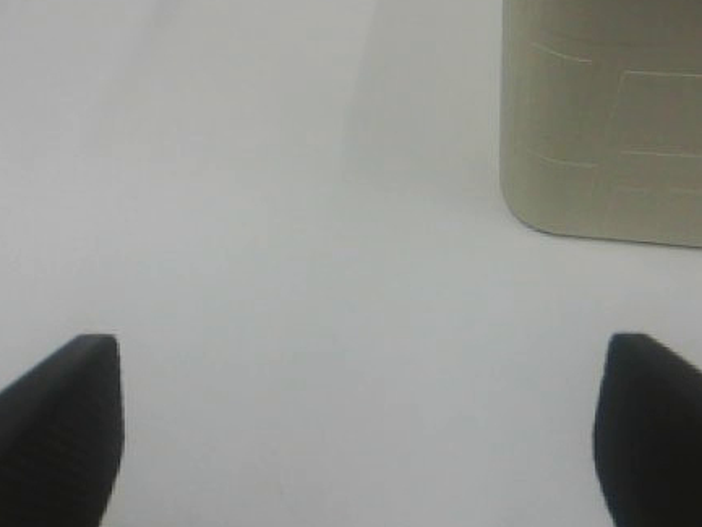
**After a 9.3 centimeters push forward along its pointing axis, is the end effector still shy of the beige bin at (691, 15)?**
Yes.

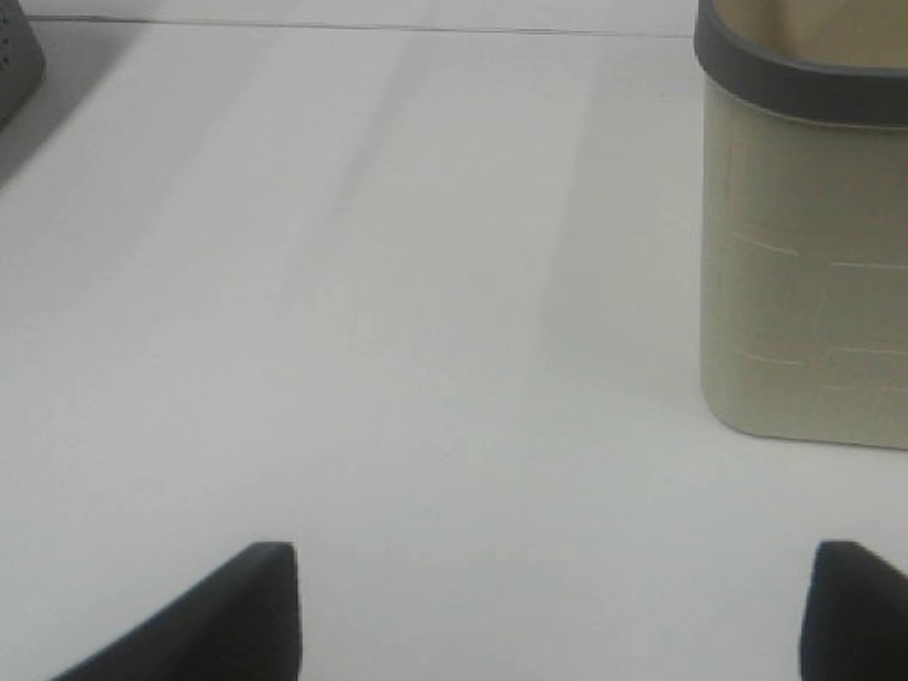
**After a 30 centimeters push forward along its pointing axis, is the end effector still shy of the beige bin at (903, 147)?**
No.

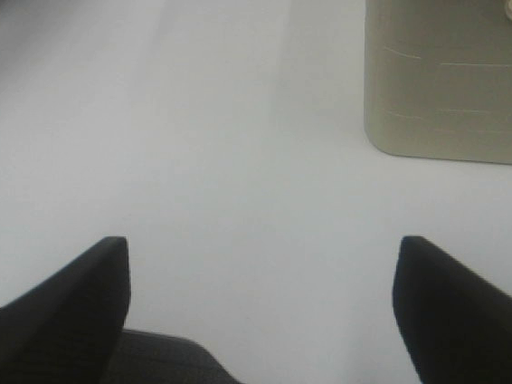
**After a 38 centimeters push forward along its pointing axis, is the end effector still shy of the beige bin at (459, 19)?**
No.

